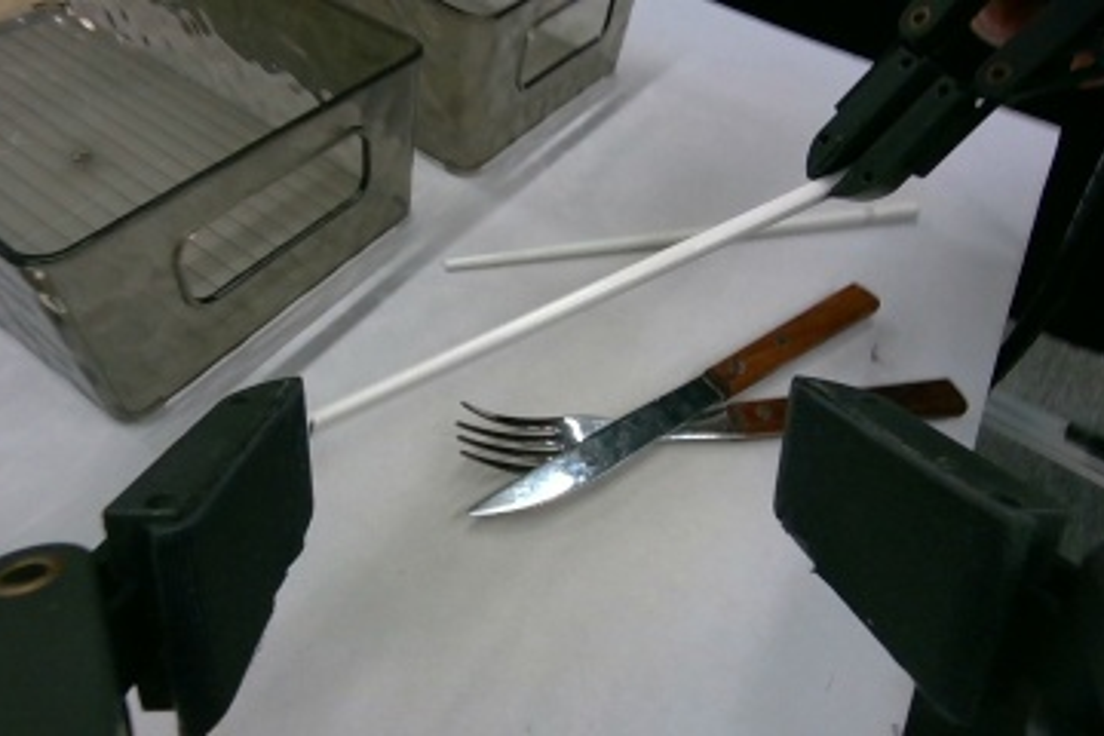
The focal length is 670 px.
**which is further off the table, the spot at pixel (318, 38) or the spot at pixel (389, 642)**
spot at pixel (318, 38)

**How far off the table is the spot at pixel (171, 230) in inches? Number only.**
2.6

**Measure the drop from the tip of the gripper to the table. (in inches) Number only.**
4.2

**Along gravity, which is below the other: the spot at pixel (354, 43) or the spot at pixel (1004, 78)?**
spot at pixel (354, 43)

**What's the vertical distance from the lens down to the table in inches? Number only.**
7.9

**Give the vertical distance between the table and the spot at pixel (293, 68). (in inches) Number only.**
1.5

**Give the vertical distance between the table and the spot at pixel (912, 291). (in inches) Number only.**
0.0

